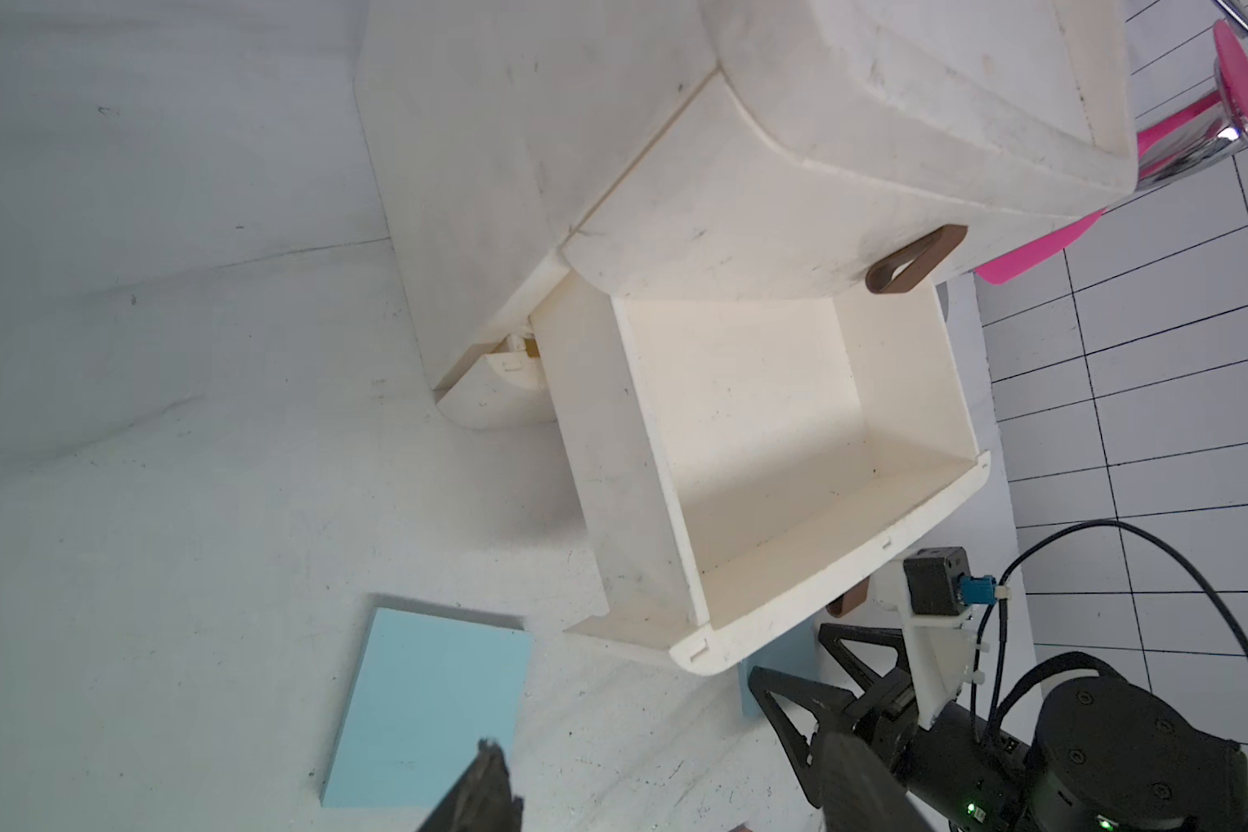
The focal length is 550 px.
<question>i wonder if the blue sticky note at column 437, row 686 is wider than 4 cm
a. No
b. Yes</question>
<answer>b</answer>
<question>camera to the blue sticky note at column 437, row 686 distance pls
a. 12.0 cm
b. 26.4 cm</question>
<answer>b</answer>
<question>need distance the brown tab handle at column 928, row 251 to the blue sticky note at column 437, row 686
a. 28.1 cm
b. 112.4 cm
c. 56.2 cm</question>
<answer>a</answer>
